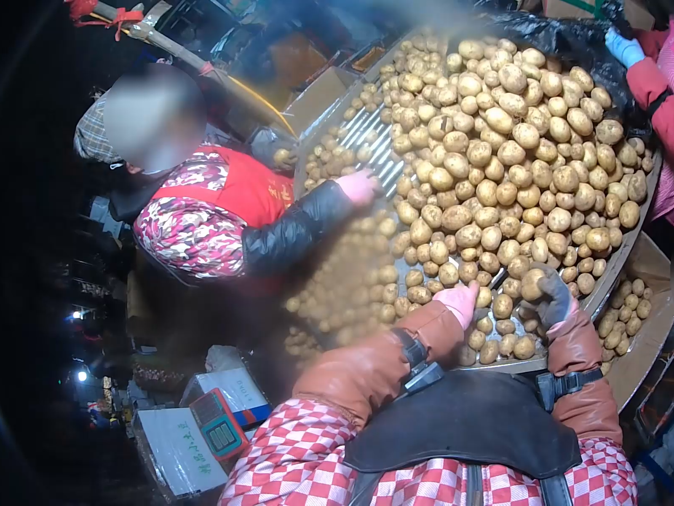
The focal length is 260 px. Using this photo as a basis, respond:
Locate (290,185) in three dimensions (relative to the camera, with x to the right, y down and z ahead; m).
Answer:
(-0.163, -0.233, 0.865)

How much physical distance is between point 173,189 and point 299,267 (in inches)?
18.00

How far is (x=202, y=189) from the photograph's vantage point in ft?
1.70

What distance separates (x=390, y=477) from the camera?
0.15m

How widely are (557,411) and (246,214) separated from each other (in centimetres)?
77.0

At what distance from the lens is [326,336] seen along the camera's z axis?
0.75 metres

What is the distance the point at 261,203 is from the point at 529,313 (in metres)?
0.69

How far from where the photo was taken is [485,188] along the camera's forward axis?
0.49 meters

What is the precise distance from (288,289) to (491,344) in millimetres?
632

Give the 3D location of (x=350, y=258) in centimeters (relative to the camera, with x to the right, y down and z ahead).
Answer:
(3.7, 1.4, 72.7)

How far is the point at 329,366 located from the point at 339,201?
0.39 m

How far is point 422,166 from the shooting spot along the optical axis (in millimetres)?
591

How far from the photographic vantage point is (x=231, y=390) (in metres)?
0.95

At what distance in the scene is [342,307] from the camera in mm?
719

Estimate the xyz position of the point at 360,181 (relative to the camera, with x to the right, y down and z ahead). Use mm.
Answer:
(58, -183, 649)

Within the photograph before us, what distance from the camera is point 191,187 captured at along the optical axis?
1.664 feet

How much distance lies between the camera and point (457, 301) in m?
0.46

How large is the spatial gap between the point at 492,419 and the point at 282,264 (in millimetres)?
513
